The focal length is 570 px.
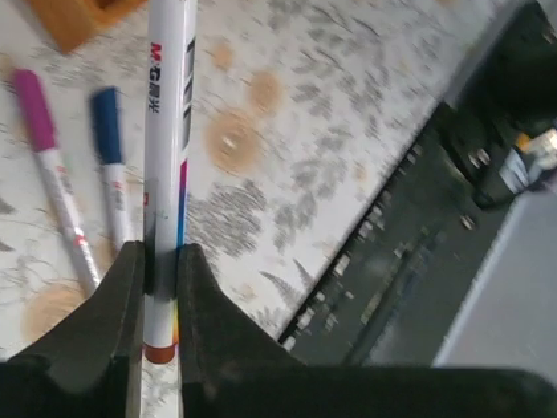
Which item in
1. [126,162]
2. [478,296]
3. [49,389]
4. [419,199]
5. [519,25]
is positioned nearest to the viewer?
[49,389]

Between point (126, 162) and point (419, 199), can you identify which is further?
point (419, 199)

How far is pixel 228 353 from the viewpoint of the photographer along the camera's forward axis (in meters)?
0.079

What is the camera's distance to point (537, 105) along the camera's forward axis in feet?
1.644

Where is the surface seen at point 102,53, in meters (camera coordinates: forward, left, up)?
(0.297, 0.096, 0.085)

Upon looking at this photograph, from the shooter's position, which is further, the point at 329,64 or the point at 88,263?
the point at 329,64

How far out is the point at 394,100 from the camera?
452 mm

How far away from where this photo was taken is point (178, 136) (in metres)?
0.118

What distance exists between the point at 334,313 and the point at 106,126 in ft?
0.666

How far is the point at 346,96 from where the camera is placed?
419 mm

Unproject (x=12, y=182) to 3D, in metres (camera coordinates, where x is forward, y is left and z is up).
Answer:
(0.264, 0.131, 0.013)

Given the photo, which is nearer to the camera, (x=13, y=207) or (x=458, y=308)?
(x=13, y=207)

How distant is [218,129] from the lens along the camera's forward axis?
0.346 meters

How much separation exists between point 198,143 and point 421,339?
23.3 cm

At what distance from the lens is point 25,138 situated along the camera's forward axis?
26.8 cm

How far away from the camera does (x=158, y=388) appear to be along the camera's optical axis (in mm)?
313

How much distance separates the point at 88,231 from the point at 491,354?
36.3cm

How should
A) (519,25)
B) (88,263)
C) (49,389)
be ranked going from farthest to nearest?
(519,25) > (88,263) > (49,389)

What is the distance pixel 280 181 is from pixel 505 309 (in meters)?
0.262

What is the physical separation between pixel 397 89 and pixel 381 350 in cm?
19.3

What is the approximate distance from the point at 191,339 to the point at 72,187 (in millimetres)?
224

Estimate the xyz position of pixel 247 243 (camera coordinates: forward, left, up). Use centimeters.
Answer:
(35.7, 2.1, -2.1)

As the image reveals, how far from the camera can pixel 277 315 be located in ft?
1.216
